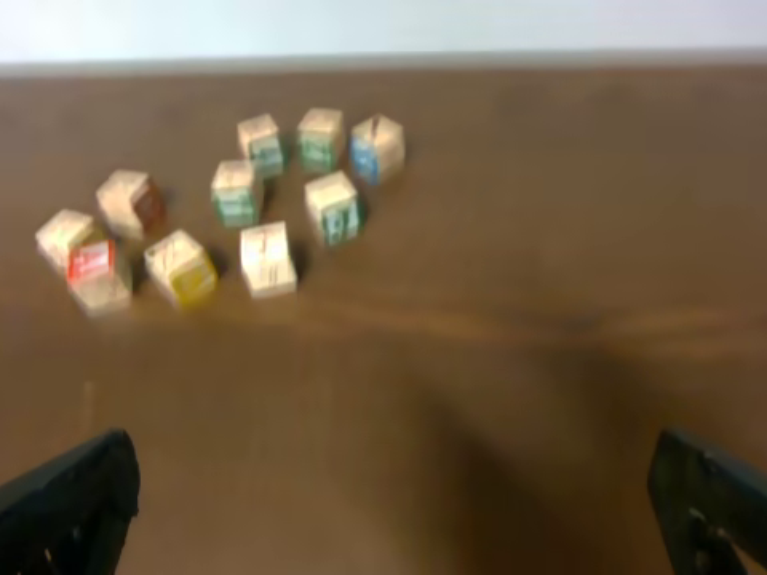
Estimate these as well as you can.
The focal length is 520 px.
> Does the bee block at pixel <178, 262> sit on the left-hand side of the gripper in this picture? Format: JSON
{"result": true}
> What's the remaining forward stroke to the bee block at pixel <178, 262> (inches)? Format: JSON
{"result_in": 9.0}
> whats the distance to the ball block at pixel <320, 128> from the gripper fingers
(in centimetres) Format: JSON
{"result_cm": 35.0}
